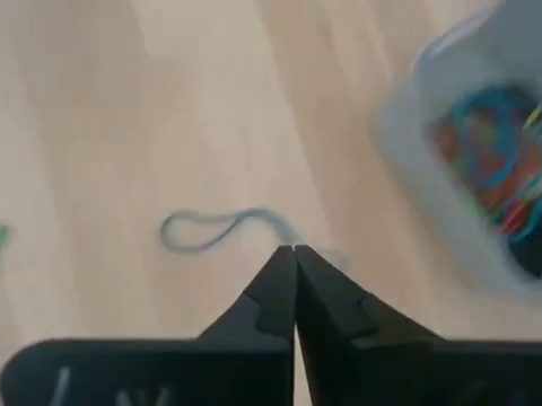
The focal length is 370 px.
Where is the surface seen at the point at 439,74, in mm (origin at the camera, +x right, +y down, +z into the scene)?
(140, -107, 310)

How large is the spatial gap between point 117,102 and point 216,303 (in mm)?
167

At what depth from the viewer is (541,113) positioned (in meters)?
0.30

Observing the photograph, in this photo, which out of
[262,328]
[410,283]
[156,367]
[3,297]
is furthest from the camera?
[410,283]

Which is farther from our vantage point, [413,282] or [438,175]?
[413,282]

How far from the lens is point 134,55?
27.5 centimetres

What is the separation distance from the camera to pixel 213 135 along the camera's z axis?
278mm

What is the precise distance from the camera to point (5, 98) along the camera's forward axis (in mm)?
256

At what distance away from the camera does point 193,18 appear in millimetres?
286

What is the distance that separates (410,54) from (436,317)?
0.21 meters

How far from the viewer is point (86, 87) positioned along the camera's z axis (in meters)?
0.27

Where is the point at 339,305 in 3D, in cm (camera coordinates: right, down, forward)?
(1.2, 1.9, 6.8)

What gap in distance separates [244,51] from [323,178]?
0.391ft

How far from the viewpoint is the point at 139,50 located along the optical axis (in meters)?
0.28

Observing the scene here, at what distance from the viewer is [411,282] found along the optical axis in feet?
0.94

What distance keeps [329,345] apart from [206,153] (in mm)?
224

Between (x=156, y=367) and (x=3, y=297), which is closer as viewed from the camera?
(x=156, y=367)
